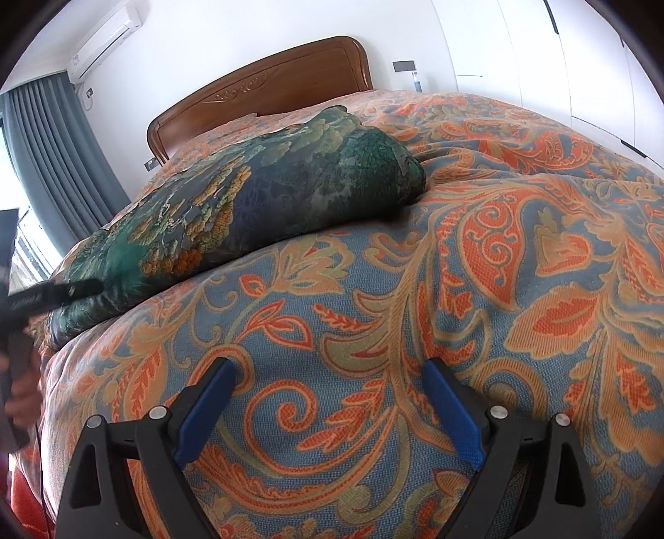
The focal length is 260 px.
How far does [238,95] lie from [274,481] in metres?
1.969

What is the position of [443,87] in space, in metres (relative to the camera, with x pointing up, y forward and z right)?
(1.559, 1.406, 0.914)

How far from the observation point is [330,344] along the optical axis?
0.363 ft

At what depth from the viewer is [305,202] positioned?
157 millimetres

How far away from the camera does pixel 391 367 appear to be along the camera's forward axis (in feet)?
0.344

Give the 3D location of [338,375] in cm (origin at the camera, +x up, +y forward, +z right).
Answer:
(-3.9, 10.6, 0.5)

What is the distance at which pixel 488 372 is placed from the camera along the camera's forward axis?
8.5 centimetres

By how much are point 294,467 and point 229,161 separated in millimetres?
202

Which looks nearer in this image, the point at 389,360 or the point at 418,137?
the point at 389,360

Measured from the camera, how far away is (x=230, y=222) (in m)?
0.162

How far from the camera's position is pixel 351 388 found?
10.2cm

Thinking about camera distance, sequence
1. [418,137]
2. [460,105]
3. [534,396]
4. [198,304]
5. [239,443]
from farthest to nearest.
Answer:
[460,105] > [418,137] > [198,304] > [239,443] > [534,396]

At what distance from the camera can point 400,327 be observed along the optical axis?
112mm

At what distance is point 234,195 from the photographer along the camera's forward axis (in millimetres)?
160

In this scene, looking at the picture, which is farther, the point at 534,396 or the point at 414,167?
the point at 414,167

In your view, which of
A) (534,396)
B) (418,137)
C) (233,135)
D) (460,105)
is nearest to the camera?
(534,396)

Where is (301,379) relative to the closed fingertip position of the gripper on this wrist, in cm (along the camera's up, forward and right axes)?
(-0.5, -2.4, -1.3)

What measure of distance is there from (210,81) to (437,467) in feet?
7.181

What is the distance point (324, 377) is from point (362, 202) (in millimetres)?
110

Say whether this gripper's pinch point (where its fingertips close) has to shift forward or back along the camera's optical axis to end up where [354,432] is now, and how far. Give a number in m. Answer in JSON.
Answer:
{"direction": "back", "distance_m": 0.040}

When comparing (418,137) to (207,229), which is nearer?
(207,229)

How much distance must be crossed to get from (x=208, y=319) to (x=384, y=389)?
9.8 centimetres

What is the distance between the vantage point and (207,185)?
6.56 inches

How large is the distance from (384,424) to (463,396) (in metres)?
0.034

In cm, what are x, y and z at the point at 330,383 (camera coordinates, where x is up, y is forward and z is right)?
(-4.2, 10.4, 0.1)

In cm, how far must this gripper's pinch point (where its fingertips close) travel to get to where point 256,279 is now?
5.9

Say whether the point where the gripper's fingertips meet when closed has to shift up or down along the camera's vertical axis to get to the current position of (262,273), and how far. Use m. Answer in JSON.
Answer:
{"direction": "up", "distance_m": 0.043}
